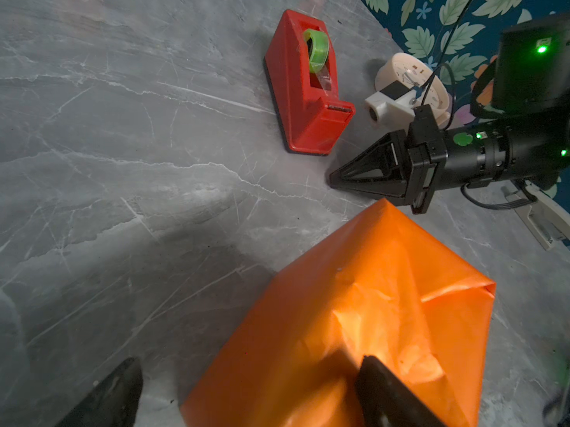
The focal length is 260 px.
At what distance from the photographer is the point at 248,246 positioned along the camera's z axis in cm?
24.4

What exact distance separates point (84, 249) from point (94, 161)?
75 millimetres

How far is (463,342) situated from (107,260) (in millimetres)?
222

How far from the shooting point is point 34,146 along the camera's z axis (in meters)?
0.191

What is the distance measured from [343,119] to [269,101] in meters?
0.104

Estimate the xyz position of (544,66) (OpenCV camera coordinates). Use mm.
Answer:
(195, -104, 231)

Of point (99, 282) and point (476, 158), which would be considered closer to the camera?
point (99, 282)

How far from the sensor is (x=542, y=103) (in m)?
0.242

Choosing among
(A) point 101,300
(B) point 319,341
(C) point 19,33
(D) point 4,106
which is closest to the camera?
(B) point 319,341

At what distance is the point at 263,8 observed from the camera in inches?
17.19

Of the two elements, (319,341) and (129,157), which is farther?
(129,157)

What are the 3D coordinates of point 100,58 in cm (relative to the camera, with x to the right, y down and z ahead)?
(-19.3, -15.1, 25.4)

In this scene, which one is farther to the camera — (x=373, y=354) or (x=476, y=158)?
(x=476, y=158)

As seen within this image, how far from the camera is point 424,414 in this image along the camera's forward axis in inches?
2.82

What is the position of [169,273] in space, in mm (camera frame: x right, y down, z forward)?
(-95, 46, 200)

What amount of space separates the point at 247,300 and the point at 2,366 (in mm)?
164

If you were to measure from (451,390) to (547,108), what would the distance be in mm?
246

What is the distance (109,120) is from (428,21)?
678 millimetres

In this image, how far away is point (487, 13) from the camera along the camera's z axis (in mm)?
557

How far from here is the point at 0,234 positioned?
0.517 ft

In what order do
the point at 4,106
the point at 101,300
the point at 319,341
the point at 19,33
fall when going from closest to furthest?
1. the point at 319,341
2. the point at 101,300
3. the point at 4,106
4. the point at 19,33

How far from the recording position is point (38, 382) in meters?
0.138

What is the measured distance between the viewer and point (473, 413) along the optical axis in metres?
0.106
